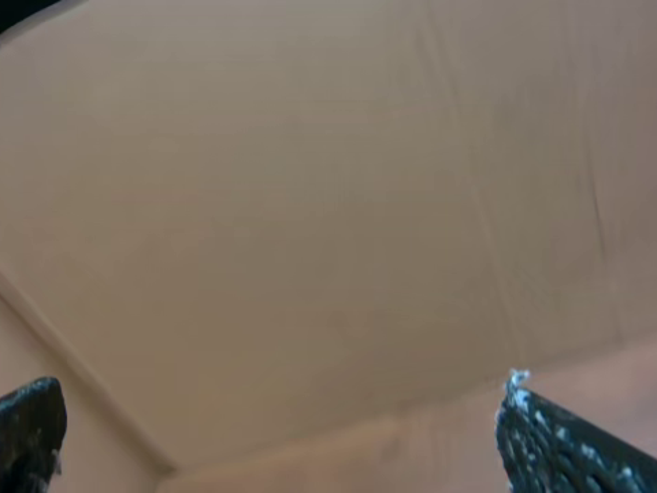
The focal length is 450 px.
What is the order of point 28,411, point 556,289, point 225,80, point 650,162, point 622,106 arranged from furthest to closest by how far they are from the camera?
1. point 556,289
2. point 650,162
3. point 622,106
4. point 225,80
5. point 28,411

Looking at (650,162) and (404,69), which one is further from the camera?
(650,162)

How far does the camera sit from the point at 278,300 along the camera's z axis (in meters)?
0.677

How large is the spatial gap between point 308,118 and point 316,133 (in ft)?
0.070

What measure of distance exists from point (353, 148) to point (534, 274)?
0.326m

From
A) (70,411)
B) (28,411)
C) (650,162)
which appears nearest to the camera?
(28,411)

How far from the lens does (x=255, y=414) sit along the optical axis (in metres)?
0.803

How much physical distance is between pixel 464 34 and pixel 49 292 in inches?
26.98

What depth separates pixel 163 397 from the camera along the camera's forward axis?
30.89 inches

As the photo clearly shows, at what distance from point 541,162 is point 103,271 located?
2.057ft

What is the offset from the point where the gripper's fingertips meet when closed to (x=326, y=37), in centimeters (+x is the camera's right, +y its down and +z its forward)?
(0.7, -26.7, 40.2)

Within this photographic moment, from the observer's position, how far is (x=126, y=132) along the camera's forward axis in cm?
54.2

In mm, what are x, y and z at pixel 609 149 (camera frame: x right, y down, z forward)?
(343, -118, 574)

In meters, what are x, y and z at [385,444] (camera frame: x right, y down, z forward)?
(0.092, 0.327, 0.745)

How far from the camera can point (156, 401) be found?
789mm

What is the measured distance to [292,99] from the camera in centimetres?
52.8

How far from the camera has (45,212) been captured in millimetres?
596

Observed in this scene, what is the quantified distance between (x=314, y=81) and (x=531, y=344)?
0.526 m

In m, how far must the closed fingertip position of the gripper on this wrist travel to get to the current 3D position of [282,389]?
0.714

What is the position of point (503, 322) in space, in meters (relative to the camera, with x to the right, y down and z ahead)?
(0.265, 0.116, 0.706)

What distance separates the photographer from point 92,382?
2.516 ft

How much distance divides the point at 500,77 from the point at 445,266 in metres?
0.257

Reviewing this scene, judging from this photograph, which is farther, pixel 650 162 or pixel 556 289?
pixel 556 289

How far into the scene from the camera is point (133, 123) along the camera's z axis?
537 millimetres

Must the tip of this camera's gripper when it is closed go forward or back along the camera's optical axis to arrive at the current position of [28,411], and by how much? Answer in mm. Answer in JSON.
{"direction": "back", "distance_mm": 18}

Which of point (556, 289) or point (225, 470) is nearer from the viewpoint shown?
point (556, 289)

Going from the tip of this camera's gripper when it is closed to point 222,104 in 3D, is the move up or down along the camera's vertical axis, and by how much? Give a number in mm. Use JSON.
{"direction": "up", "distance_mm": 206}
